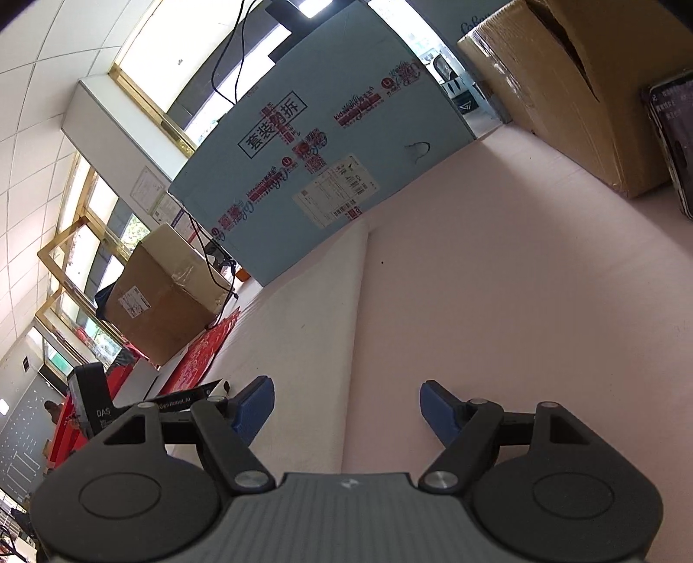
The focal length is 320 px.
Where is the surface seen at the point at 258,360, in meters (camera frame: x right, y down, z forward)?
(-0.105, 0.062, 0.366)

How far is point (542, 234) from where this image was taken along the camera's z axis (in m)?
0.185

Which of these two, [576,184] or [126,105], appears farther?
[126,105]

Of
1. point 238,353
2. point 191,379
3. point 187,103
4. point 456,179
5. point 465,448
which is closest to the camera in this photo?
point 465,448

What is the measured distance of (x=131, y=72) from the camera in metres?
1.805

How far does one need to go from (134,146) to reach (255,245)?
1922mm

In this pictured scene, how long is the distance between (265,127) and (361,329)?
1.215 ft

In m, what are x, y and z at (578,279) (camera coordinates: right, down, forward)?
(0.124, -0.015, 0.141)

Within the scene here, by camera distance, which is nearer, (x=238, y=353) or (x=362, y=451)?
(x=362, y=451)

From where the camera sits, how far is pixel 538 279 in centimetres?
16.5

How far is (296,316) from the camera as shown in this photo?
0.377 meters

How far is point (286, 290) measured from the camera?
1.569ft

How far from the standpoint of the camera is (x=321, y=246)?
1.740 ft

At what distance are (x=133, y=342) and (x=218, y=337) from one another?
22.09 inches

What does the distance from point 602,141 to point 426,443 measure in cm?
19.9

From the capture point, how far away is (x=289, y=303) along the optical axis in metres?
0.429

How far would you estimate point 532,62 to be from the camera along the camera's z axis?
14.0 cm

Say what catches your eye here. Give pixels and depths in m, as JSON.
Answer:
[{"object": "bag", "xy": [312, 338], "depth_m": 0.308}]
